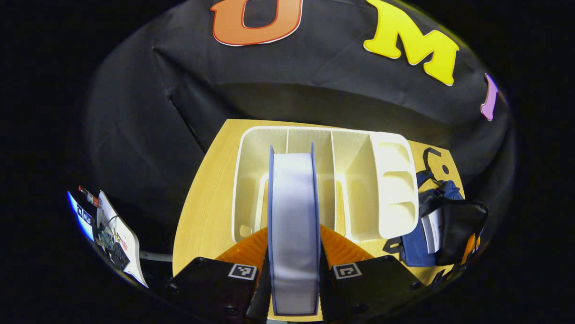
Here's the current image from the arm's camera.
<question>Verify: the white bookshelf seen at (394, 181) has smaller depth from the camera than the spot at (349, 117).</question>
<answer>Yes.</answer>
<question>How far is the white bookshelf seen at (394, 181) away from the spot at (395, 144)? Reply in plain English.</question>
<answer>My estimate is 3.5 in.</answer>
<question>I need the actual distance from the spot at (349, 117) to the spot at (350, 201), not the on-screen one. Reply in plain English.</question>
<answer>I'd say 12.5 in.</answer>
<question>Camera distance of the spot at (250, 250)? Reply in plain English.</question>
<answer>It's about 3.6 in away.</answer>
